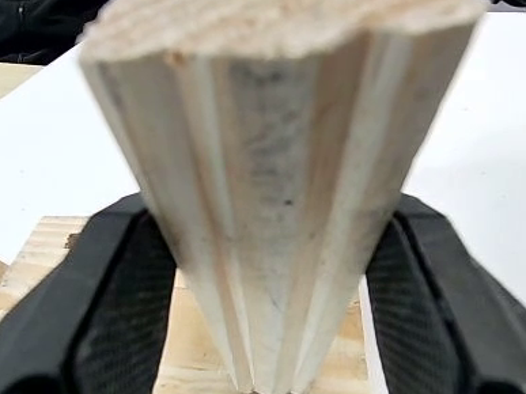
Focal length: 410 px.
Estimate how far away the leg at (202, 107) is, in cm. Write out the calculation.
Real span ≈ 5.5 cm
Edge pixels: (79, 51), (399, 198)
Apparent span = sqrt((399 - 79)^2 + (198 - 51)^2) = 352 px
Distance = focal length * real span / apparent span = 410 * 5.5 / 352 = 6.4 cm
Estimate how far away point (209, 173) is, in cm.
6.2
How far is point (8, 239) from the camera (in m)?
0.331
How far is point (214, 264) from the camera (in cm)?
8.1
